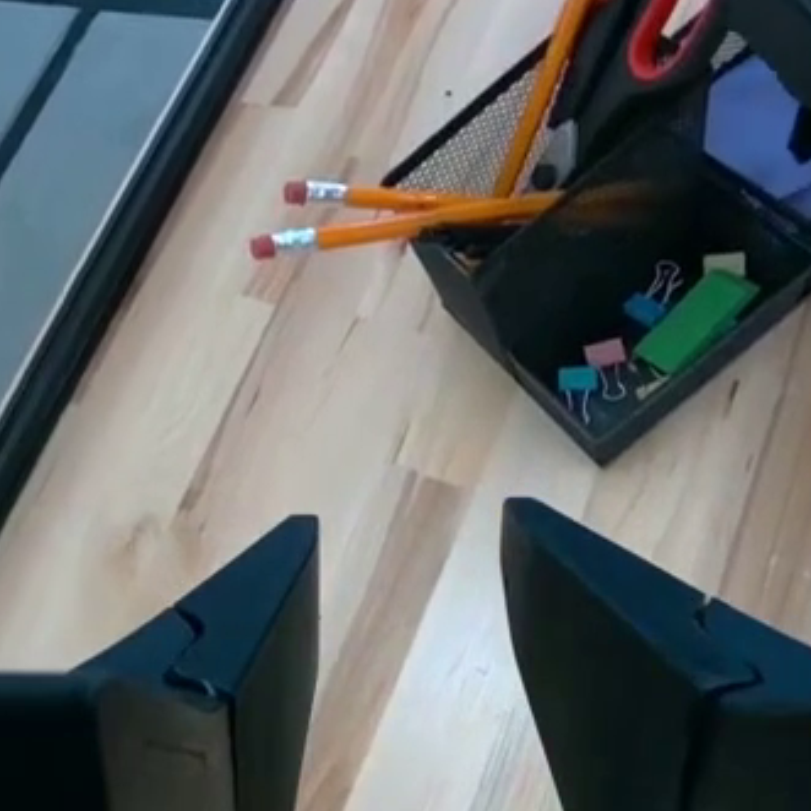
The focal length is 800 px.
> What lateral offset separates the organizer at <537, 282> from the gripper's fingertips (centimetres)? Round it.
right: 6 cm
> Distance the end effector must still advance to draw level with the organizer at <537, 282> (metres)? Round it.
0.19 m
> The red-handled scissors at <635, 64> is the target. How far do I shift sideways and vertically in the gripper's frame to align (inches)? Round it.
right: 3 in and up: 3 in
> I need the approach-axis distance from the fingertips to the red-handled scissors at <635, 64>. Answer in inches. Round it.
7 in
